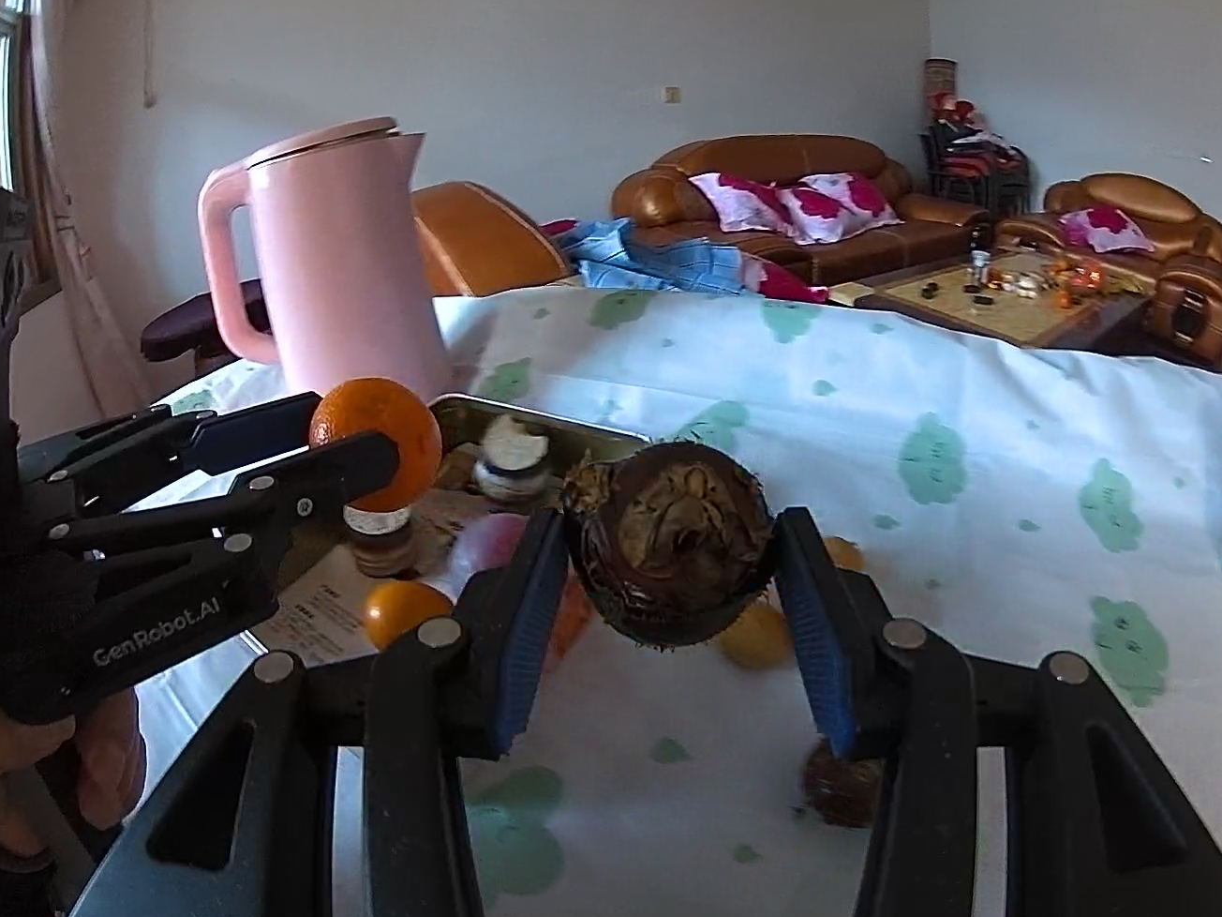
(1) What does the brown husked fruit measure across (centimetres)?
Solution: 4.0 cm
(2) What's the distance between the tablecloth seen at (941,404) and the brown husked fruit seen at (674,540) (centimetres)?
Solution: 29.3 cm
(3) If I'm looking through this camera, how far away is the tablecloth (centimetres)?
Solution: 33.8 cm
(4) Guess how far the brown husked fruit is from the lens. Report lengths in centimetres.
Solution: 10.3 cm
